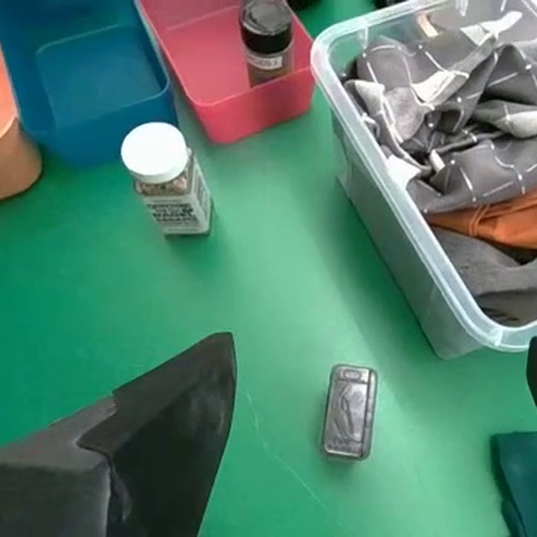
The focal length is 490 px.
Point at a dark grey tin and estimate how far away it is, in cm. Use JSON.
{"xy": [349, 410], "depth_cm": 31.0}
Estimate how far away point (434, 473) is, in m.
0.377
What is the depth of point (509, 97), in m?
0.332
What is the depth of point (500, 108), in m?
0.326
